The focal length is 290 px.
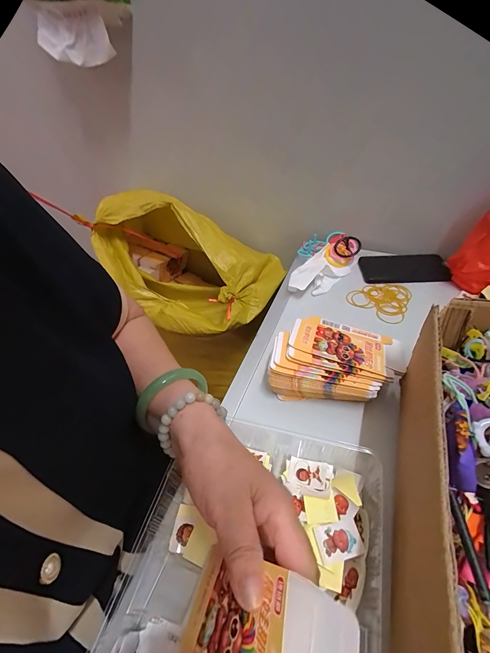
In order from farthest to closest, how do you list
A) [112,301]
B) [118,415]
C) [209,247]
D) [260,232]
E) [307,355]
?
[260,232] > [209,247] > [307,355] > [112,301] > [118,415]

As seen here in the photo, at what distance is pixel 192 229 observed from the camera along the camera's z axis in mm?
572

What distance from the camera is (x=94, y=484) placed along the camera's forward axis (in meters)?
0.28

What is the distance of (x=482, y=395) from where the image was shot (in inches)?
9.80

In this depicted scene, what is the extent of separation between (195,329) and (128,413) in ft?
1.06

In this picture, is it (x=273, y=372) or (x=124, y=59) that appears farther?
(x=124, y=59)

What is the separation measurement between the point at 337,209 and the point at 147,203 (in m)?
0.38

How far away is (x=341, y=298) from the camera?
20.78 inches

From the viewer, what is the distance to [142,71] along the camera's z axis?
59.8cm

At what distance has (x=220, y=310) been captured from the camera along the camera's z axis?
0.67 meters

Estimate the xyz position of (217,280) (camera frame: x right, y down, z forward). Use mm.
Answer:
(-79, -132, 881)

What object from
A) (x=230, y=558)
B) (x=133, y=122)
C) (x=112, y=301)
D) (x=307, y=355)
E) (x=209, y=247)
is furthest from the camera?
(x=133, y=122)

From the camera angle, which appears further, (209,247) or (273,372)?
(209,247)

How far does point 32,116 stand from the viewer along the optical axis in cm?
69.7

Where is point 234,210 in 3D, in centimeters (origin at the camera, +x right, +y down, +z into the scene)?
(-2.6, -31.5, 83.4)

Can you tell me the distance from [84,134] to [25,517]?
2.703ft

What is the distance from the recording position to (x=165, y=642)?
235mm

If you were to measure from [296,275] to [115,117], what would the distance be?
0.54 meters

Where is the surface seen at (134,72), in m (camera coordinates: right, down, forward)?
(-0.209, -0.482, 0.603)

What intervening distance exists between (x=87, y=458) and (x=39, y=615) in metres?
0.12

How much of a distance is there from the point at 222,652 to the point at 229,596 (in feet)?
0.09

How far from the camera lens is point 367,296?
526 millimetres

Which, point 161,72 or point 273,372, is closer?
point 273,372
